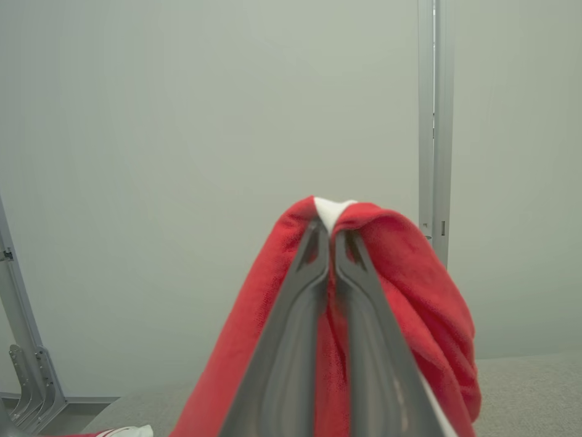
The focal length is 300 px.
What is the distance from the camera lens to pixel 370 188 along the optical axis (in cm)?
64.1

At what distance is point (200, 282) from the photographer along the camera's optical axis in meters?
0.737

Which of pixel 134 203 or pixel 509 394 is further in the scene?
pixel 134 203

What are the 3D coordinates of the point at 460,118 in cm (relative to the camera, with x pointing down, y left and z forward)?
(-21.1, -35.6, 59.4)

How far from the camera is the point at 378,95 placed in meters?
0.592

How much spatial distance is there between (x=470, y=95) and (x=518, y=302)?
1.659ft

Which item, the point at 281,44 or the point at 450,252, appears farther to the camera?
the point at 450,252

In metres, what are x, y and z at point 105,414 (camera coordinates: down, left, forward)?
(0.283, 0.267, 0.458)

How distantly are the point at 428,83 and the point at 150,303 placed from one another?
0.802 metres

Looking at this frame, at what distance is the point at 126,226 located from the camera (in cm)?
72.0

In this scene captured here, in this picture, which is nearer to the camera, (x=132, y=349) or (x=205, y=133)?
(x=205, y=133)

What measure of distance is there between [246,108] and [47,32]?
17.19 inches

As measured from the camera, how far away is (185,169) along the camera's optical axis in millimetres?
673

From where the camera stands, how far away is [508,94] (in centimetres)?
57.0

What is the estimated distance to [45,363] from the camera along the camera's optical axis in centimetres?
84.0

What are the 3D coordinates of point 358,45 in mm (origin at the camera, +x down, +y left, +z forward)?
(-343, -134, 574)

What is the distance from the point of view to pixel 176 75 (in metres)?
0.625

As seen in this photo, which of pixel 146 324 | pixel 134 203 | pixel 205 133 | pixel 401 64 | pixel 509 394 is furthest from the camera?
pixel 146 324

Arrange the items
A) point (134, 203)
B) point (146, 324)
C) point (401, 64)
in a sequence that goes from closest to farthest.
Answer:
1. point (401, 64)
2. point (134, 203)
3. point (146, 324)

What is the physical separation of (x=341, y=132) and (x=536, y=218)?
0.484 metres

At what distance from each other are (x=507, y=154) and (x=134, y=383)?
3.506ft

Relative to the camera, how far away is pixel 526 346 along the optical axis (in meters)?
0.702

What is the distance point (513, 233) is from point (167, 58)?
83.9cm
